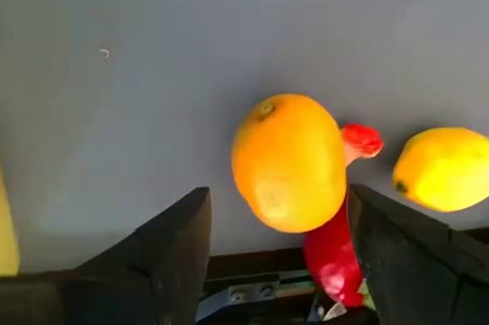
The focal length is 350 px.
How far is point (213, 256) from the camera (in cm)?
23.5
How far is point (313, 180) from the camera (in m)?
0.157
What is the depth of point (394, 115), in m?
0.214
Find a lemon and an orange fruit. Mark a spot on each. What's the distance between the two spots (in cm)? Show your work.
Lemon: pixel (450, 167), depth: about 19.3 cm
Orange fruit: pixel (288, 147), depth: about 15.6 cm
Gap across the image: about 9.6 cm
Depth gap = 19.3 - 15.6 = 3.7 cm
Total distance = sqrt(gap across the image^2 + depth gap^2) = sqrt(9.6^2 + 3.7^2) = 10.3 cm
